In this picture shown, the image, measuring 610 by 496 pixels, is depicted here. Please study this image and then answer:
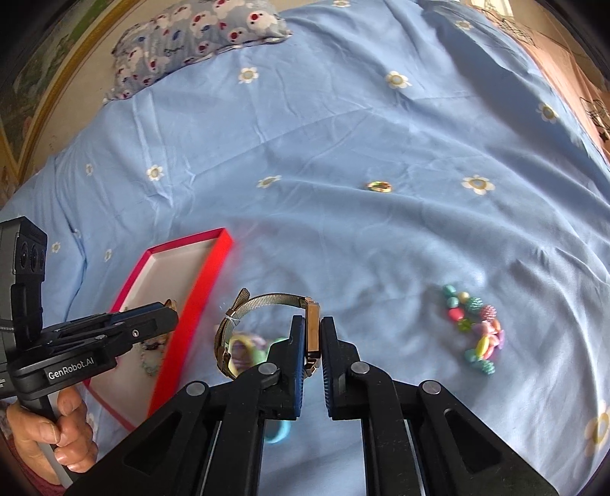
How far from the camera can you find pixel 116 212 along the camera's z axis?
1.679 feet

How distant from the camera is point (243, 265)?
0.281 metres

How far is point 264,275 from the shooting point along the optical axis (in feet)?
0.842

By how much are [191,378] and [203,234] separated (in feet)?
0.704

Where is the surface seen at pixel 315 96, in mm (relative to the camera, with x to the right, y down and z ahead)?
(12, -338, 392)

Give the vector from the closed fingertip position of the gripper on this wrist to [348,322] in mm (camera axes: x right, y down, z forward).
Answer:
(30, 12, 55)

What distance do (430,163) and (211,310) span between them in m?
0.359

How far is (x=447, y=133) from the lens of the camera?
0.322 m

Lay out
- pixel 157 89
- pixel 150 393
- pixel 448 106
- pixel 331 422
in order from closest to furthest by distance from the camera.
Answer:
pixel 331 422, pixel 150 393, pixel 448 106, pixel 157 89

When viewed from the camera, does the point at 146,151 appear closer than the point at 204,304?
No

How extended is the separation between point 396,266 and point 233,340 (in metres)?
0.155

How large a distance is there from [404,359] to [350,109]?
17.07 inches

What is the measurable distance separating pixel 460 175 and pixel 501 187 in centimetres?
6.3

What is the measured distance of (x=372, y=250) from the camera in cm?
22.0

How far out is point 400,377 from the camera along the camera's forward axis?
0.455ft

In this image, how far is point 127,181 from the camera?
47.1cm

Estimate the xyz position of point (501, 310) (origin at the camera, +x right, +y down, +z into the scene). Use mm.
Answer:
(150, 37, 135)

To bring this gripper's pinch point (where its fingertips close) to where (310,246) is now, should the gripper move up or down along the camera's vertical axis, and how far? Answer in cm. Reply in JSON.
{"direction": "up", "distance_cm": 5.4}

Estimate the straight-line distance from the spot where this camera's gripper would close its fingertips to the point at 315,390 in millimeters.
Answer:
61

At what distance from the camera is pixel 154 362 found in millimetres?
217

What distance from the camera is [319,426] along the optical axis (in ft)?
0.430

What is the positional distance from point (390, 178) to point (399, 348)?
0.758 feet

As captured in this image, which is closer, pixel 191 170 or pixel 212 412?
pixel 212 412

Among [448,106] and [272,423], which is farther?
[448,106]

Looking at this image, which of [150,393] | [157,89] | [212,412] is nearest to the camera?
[212,412]

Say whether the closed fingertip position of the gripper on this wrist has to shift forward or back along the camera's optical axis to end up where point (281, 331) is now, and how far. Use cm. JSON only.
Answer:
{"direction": "forward", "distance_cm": 7.3}

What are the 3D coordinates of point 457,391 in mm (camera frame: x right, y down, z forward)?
(96, 84, 113)
